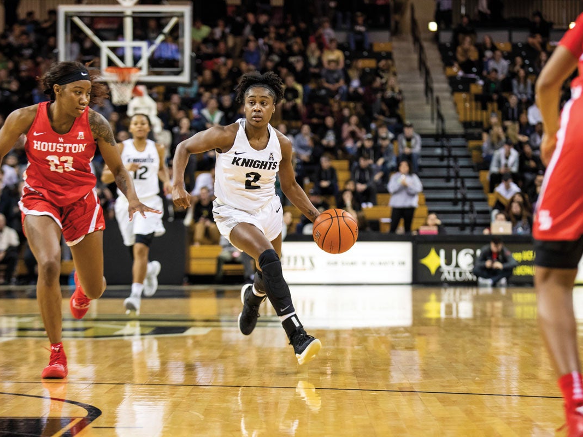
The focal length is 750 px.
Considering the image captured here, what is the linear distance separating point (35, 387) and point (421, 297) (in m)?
7.30

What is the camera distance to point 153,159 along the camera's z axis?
8.57 meters

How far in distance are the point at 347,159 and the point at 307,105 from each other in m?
1.69

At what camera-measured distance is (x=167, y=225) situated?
1304 centimetres

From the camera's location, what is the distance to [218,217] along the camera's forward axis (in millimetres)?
5592

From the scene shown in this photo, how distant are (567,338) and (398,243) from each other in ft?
35.5

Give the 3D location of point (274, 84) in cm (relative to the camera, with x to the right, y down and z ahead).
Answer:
(-13, -98, 555)

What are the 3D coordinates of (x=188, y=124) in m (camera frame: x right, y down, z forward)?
(-2.00, -1.84, 14.76)

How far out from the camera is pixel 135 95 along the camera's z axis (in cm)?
1407

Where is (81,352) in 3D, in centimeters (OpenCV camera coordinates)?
(-158, 100, 569)

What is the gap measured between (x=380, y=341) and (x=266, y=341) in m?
0.95

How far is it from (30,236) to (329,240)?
6.84 feet

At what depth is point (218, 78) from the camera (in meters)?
17.5

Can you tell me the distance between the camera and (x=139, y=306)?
8.51 metres

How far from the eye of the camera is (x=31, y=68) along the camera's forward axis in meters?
18.0

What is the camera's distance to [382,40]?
22.2 meters

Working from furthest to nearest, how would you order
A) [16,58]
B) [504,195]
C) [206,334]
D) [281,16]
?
[281,16], [16,58], [504,195], [206,334]

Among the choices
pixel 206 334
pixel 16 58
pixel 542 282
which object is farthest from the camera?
pixel 16 58

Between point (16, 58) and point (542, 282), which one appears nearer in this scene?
point (542, 282)

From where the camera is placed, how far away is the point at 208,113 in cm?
1553

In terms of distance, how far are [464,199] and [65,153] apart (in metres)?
11.9

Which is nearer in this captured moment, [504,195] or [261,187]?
[261,187]

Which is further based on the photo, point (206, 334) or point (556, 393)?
point (206, 334)
